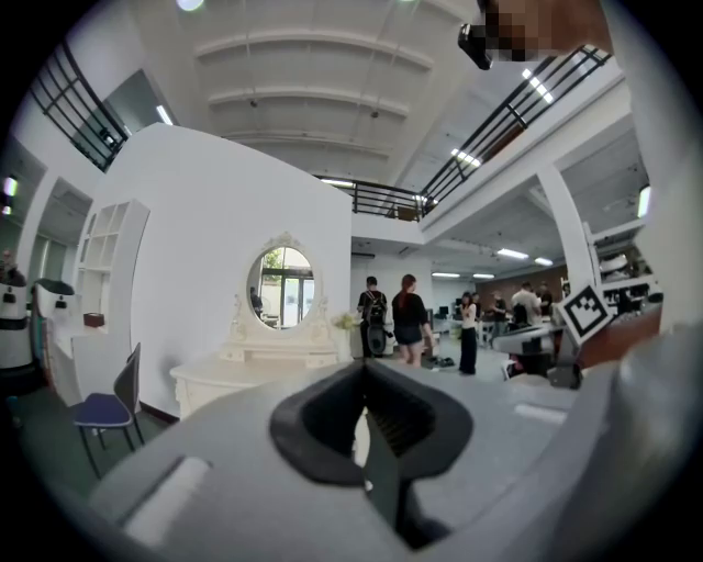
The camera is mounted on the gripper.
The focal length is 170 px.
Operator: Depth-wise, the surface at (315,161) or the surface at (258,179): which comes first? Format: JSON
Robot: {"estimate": "surface at (258,179)"}
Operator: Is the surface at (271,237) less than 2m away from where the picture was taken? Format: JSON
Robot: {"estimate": true}
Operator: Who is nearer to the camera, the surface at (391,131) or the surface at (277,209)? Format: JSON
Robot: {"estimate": "surface at (277,209)"}
